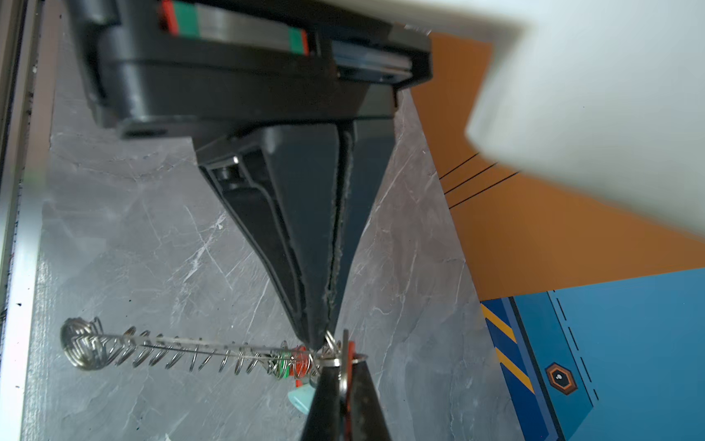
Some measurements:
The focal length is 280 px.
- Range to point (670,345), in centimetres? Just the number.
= 38.8
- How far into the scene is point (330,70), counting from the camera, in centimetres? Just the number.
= 6.9
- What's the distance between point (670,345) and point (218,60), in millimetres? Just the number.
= 588
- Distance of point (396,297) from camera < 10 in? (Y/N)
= N
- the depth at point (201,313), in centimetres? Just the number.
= 37.3
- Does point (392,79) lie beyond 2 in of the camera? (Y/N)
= Y
